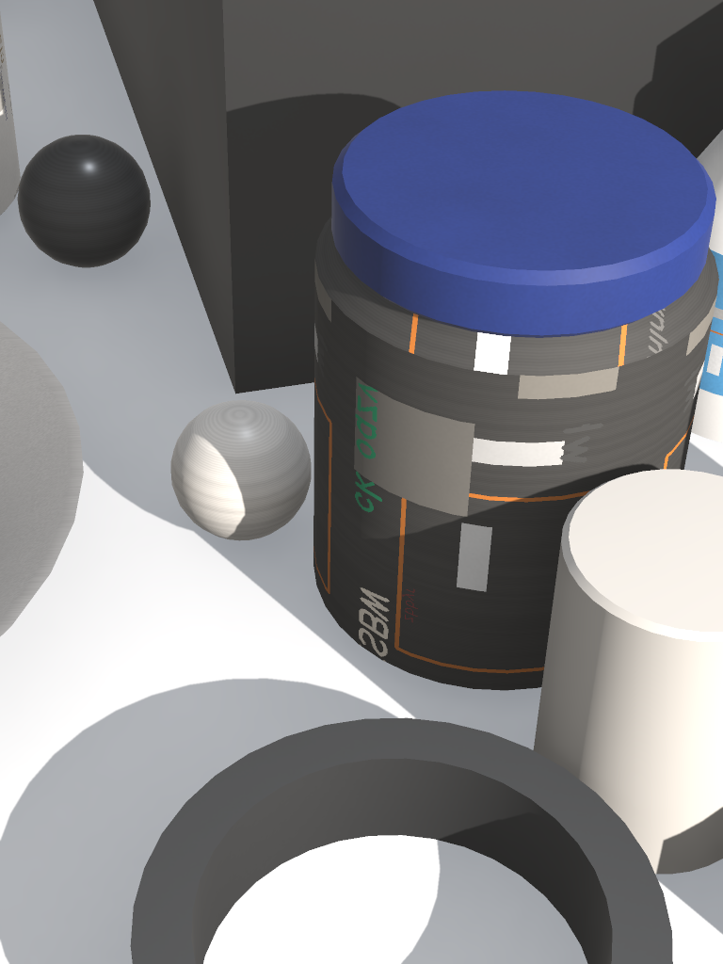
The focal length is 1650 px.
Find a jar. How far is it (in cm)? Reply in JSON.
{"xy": [495, 362], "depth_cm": 31.3}
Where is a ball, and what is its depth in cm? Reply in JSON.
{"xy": [84, 200], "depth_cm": 48.1}
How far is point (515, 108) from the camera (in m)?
0.354
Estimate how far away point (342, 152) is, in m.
0.340
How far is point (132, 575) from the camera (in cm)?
40.2
